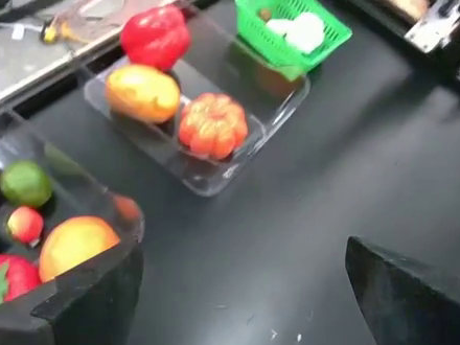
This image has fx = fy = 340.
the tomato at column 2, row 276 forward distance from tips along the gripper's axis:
14.0 centimeters
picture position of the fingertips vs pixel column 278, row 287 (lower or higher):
higher
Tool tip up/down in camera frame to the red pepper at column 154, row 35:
up
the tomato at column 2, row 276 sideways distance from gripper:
left 18.8 centimeters
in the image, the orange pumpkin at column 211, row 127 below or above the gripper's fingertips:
above
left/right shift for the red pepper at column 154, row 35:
left 8.7 centimeters
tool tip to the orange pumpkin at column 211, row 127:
29.5 centimeters
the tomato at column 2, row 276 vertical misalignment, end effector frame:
down 10.6 centimeters
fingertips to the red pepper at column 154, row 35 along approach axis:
35.3 centimeters
